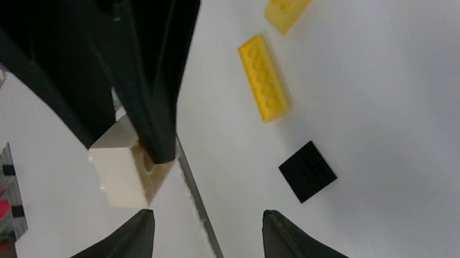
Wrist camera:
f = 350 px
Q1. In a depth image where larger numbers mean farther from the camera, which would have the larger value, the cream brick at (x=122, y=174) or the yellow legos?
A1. the yellow legos

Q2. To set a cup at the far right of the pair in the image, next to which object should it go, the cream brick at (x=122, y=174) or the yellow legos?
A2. the yellow legos

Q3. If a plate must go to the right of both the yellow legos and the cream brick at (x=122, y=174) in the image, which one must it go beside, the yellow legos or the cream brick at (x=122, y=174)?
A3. the yellow legos

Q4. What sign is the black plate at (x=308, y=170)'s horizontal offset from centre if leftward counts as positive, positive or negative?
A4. negative

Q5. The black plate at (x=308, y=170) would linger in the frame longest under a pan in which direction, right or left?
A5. right

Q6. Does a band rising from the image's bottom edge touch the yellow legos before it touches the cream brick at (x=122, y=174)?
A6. no

